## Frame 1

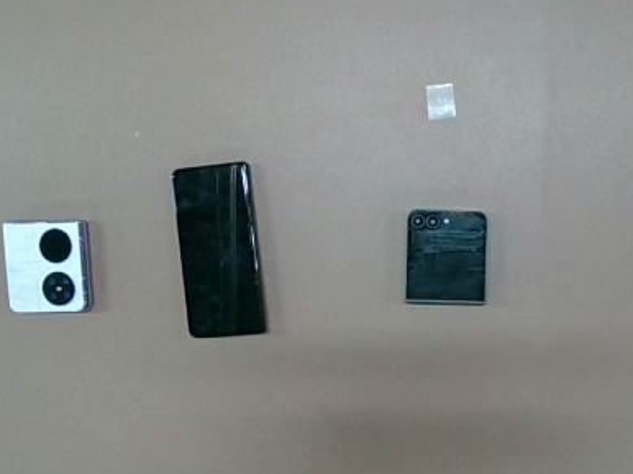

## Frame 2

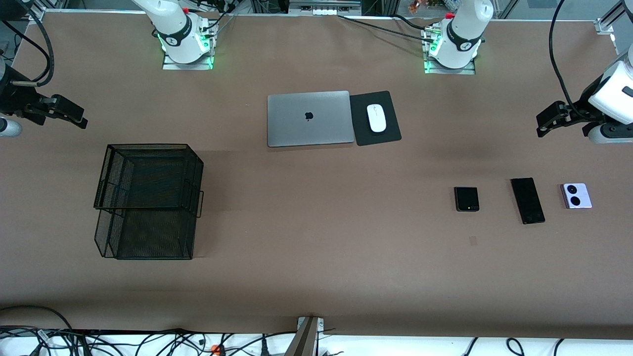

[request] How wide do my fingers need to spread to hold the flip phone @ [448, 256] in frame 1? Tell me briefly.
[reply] Roughly 7.0 cm.
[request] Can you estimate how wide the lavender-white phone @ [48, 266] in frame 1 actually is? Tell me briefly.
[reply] Approximately 7.9 cm.
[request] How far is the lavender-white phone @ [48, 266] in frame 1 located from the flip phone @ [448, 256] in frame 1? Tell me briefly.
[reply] Just about 37.0 cm.
